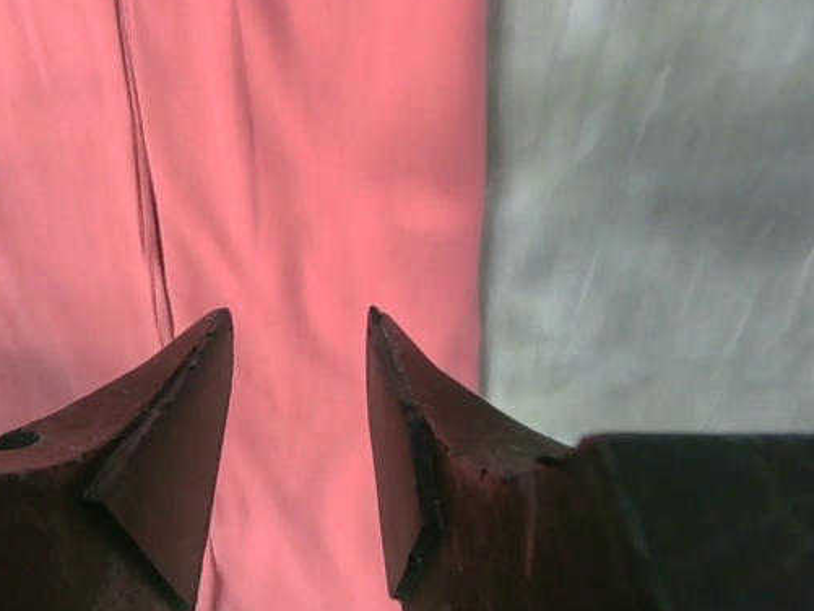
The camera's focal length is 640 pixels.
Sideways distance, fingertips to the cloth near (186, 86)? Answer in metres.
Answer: Left: 0.040 m
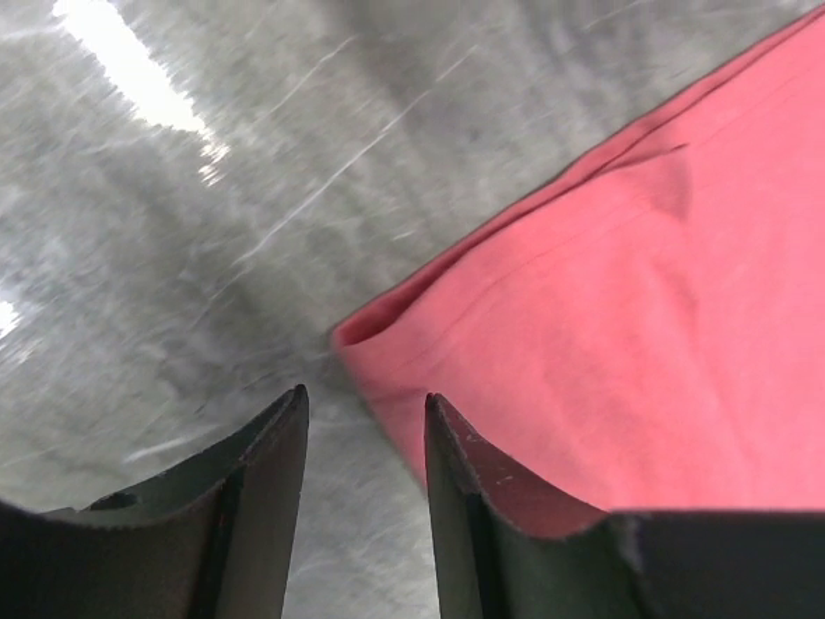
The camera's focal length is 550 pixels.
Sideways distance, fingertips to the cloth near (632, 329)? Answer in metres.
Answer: Right: 0.097 m
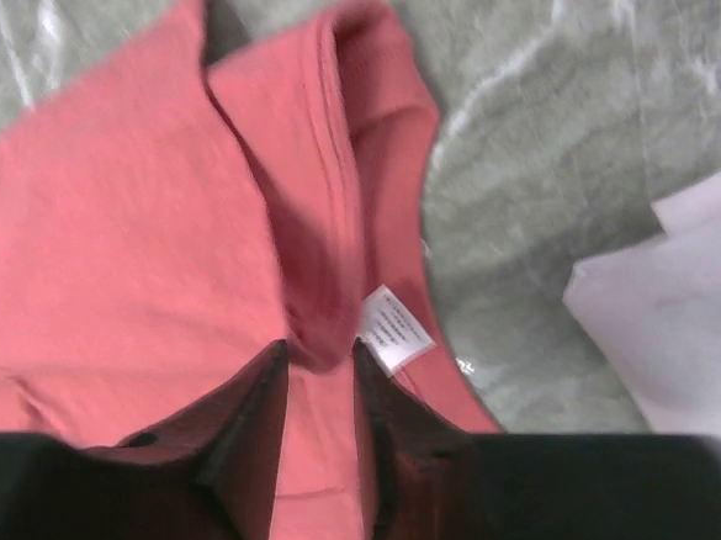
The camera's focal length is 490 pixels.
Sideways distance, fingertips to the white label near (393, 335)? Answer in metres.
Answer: Right: 0.025 m
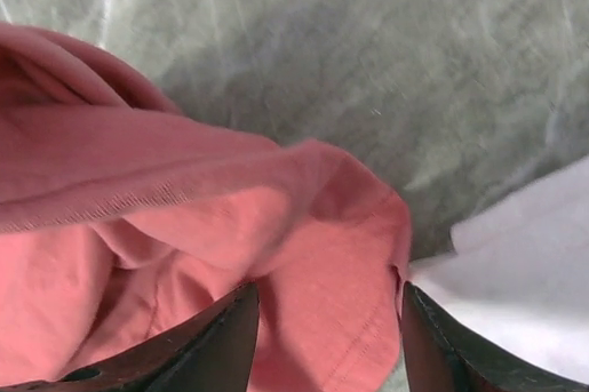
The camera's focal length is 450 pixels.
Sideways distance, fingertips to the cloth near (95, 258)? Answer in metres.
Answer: Left: 0.092 m
